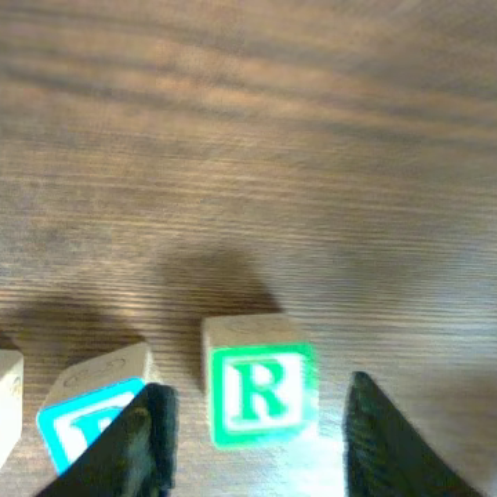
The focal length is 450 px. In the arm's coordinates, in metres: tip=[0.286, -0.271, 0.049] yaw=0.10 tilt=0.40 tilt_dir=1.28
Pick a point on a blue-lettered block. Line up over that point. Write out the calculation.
Blue-lettered block: pixel (101, 384)
Where the gripper would land: (224, 360)
Error right in the picture ≈ -0.034 m
Error up in the picture ≈ -0.007 m
Picture right, in the arm's axes = (cos(yaw), sin(yaw)) = (cos(0.10), sin(0.10)) = (0.995, 0.100)
Picture up, in the arm's axes = (-sin(yaw), cos(yaw)) = (-0.100, 0.995)
Move = error right × picture right + error up × picture up = -0.034 × (0.995, 0.100) + (-0.007) × (-0.100, 0.995) = (-0.033, -0.010) m
Goal = tip + move = (0.286, -0.271) + (-0.033, -0.010) = (0.253, -0.281) m
Distance to move = √((-0.033)² + (-0.010)²) = 0.034 m
Already lined up (within 0.02 m)? 0.034 ≥ 0.02, so no
